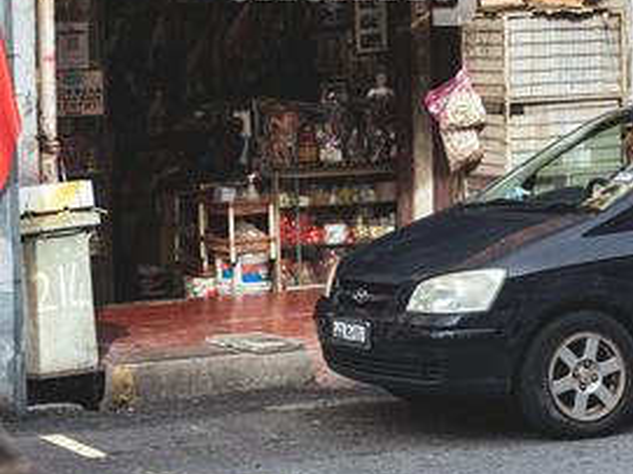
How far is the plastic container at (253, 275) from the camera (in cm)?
1371.1
